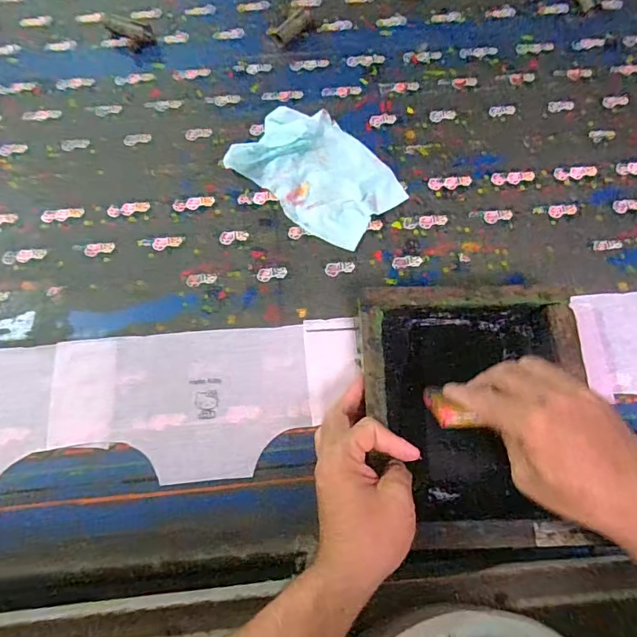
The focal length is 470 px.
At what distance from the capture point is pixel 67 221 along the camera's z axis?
554 millimetres

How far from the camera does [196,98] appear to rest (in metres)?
0.62

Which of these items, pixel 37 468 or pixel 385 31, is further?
pixel 385 31

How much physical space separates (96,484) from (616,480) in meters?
0.44

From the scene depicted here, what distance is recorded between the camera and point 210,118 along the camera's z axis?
60.3 centimetres

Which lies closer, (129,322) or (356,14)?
(129,322)

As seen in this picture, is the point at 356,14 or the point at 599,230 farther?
the point at 356,14

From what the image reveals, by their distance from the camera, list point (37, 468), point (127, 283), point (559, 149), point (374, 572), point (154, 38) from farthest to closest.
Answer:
1. point (154, 38)
2. point (559, 149)
3. point (127, 283)
4. point (37, 468)
5. point (374, 572)

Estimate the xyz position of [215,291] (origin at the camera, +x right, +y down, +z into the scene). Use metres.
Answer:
(-0.114, -0.030, 0.518)

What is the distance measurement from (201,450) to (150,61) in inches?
20.83

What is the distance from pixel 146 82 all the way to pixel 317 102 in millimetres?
234

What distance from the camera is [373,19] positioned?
661 millimetres

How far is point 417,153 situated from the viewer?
577 millimetres

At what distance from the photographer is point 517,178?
22.29 inches

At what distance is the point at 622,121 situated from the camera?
0.60m

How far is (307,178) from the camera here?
0.56 m

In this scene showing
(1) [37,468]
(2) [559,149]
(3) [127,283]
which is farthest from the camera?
(2) [559,149]

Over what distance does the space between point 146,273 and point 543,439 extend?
42.6 centimetres

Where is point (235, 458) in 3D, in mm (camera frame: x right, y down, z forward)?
(-81, 138, 457)

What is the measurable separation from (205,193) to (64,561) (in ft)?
1.36

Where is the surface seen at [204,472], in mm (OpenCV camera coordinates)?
(-112, 150, 455)

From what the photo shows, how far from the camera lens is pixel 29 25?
0.67 m

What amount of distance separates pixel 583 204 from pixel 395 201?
223mm
